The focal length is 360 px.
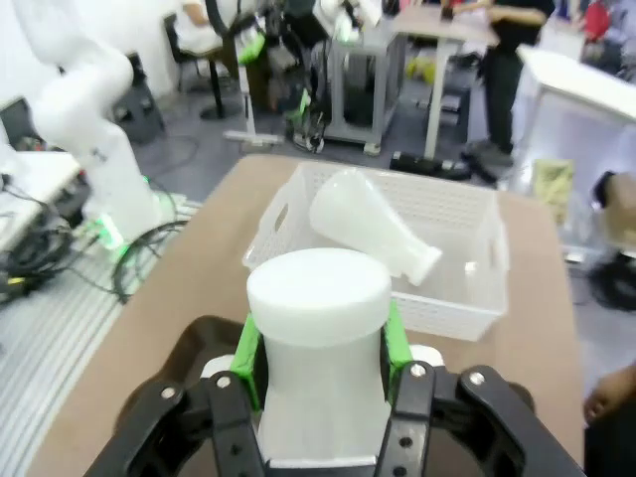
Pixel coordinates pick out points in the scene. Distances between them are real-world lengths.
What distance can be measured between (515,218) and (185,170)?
2146mm

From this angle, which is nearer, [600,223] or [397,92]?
[600,223]

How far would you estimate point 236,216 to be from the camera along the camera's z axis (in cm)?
56.0

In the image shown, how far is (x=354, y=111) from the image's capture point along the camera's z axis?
2.325 meters

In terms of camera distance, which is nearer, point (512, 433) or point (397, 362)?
point (512, 433)

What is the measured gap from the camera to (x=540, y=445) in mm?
67

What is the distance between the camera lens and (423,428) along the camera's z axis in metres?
0.080

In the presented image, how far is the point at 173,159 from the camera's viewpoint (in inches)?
92.68

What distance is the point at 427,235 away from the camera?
0.510 meters

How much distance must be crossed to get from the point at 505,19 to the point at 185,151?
2232mm

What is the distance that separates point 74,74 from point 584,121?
4212 millimetres

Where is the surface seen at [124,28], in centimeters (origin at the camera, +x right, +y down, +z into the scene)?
(-171.0, -191.5, 243.0)

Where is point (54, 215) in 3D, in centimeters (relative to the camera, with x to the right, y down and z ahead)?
(-70.2, -8.2, 77.3)

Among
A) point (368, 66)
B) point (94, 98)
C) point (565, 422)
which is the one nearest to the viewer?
point (565, 422)

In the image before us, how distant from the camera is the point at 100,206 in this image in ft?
2.168

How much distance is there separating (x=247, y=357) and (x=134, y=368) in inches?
13.44

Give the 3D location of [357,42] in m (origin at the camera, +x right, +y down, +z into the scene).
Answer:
(0.209, -1.121, 1.763)

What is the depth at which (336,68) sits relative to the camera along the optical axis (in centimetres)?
192.4

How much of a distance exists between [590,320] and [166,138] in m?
3.020

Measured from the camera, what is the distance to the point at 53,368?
0.525 metres

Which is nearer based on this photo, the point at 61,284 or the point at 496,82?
the point at 61,284

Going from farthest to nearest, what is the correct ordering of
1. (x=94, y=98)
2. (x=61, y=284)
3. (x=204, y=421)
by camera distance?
(x=61, y=284) > (x=94, y=98) > (x=204, y=421)

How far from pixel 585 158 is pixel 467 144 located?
1.310 meters
